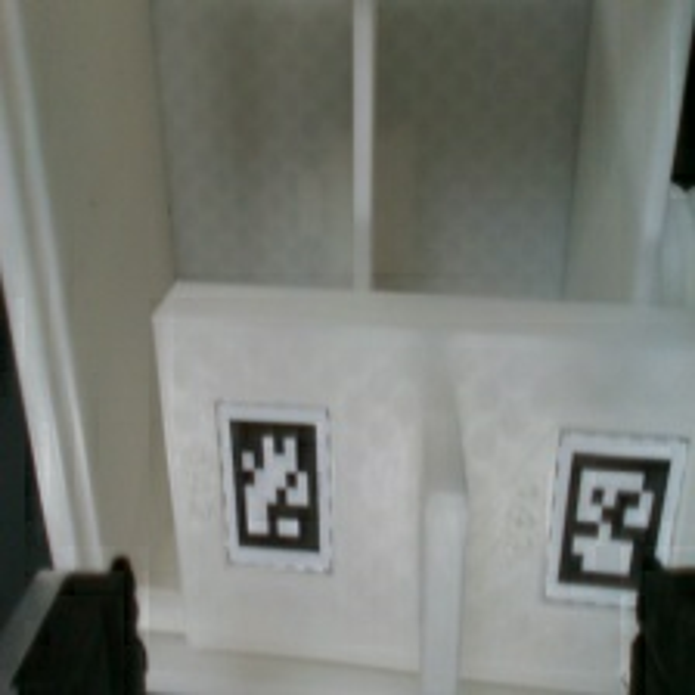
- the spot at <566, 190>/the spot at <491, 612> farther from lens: spot at <566, 190>
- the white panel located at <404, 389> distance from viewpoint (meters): 0.11
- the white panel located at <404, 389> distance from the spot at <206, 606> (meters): 0.06
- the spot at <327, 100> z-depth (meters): 0.15
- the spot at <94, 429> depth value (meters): 0.12
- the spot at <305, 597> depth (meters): 0.12
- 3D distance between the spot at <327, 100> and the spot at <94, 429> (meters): 0.08
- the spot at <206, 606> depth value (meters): 0.13
